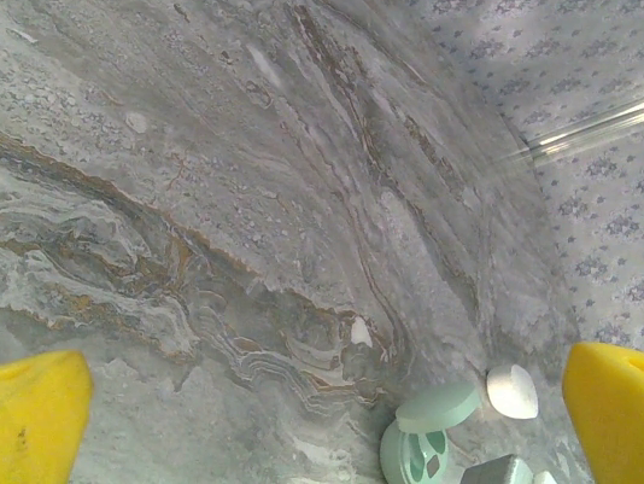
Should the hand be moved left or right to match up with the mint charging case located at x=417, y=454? Hmm, right.
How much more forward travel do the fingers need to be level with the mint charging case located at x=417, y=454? 4.3 in from the fingertips.
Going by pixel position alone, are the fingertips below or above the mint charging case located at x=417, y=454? The fingertips appear above the mint charging case located at x=417, y=454 in the image.
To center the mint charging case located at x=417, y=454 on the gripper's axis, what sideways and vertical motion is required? Go 2.2 in right and 7.0 in down.
